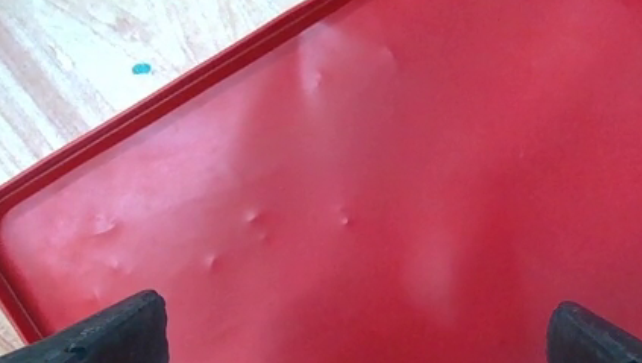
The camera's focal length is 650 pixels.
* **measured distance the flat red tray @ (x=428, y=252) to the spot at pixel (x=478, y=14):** 81 mm
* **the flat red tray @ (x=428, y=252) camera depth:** 213 mm
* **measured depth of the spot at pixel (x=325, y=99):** 218 mm
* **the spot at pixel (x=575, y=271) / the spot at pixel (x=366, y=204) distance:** 74 mm
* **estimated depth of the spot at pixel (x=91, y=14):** 225 mm
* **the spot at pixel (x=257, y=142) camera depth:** 218 mm
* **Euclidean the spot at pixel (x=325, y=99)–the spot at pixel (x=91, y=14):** 81 mm
